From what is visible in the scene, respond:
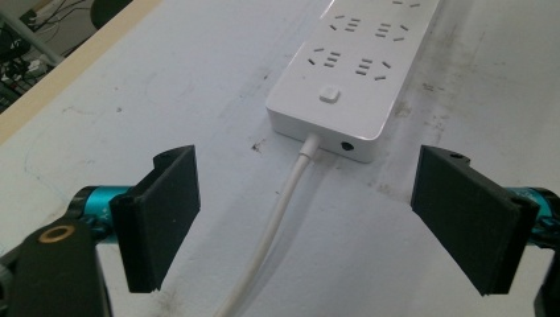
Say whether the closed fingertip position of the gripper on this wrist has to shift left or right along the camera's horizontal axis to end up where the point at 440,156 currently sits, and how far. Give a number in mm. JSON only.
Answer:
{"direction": "right", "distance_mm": 43}

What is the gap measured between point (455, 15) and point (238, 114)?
21.7cm

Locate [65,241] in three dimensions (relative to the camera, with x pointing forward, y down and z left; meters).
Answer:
(0.062, 0.018, 0.047)

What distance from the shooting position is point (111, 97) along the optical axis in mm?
296

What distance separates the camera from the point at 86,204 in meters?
0.079

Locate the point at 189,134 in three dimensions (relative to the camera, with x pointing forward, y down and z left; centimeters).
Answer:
(25.1, -2.1, 7.9)

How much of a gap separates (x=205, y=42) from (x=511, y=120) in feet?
0.935

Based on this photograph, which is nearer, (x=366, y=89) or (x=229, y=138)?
(x=366, y=89)

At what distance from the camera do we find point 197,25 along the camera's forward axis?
32.7cm

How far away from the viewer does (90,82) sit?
12.40 inches

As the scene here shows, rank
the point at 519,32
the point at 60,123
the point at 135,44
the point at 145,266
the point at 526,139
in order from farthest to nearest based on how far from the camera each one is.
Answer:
the point at 135,44
the point at 60,123
the point at 519,32
the point at 526,139
the point at 145,266

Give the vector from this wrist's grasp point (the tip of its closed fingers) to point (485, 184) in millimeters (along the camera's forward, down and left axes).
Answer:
(-37, -1, -46)

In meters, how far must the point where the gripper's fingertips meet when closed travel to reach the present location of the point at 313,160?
0.103

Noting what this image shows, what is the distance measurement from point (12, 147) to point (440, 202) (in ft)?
1.237

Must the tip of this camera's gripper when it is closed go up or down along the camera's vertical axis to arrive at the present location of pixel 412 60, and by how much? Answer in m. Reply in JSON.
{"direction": "up", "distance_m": 0.079}

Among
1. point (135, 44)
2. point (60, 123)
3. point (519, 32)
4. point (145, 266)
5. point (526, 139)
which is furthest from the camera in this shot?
point (135, 44)

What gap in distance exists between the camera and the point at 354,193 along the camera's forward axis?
196 mm

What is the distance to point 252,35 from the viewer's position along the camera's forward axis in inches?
11.84

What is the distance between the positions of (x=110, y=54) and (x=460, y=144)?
369mm

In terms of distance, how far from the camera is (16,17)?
1.339m

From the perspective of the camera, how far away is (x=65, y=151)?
27.0 centimetres

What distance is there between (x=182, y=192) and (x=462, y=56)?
0.822 feet

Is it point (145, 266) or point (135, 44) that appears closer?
point (145, 266)

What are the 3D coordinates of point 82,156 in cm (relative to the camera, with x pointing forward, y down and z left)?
(26.3, -0.2, 18.2)

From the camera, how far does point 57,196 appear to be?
245 mm

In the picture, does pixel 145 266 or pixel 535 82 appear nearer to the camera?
pixel 145 266

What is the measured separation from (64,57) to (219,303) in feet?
5.810
